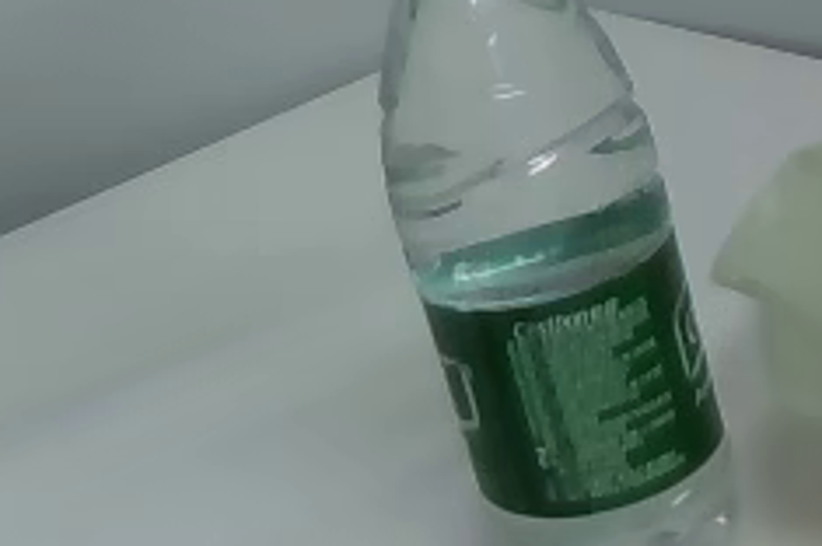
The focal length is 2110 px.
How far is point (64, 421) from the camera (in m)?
0.678
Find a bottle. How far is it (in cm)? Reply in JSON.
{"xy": [519, 152], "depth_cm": 44.7}
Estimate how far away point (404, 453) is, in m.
0.589
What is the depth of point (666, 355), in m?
0.464
